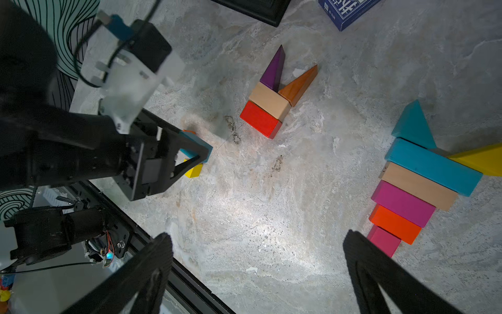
[request] If a cover slid in from the right edge of the image, would the red block @ (255, 116) be hidden before or after the beige block @ (431, 192)?
[reply] after
[request] If a tool must reach the beige block @ (431, 192) from the side not facing the red block @ (255, 116), is that right or left, from the camera's view?
[reply] right
